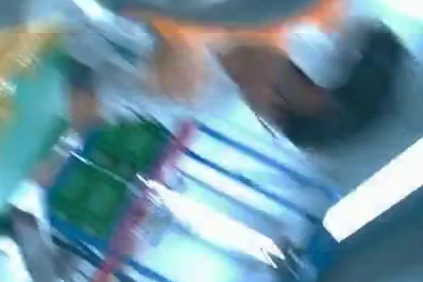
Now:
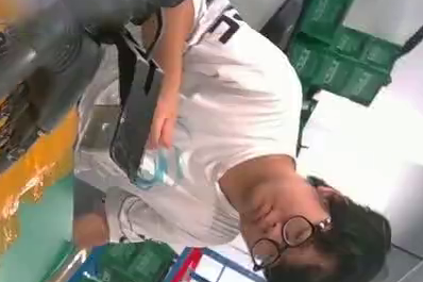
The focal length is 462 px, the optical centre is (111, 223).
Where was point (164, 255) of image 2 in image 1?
[154, 132]
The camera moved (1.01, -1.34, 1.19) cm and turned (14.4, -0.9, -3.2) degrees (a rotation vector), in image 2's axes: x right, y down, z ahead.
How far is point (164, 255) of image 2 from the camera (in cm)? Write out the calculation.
In image 1: (154, 132)
Lens distortion: small
Without the rotation = (154, 132) rotated by (-14.4, 0.9, 3.2) degrees = (162, 252)
Shift in y = 252 − 255 = -3 px, too small to triangulate
Estimated depth ≈ 338.0 cm
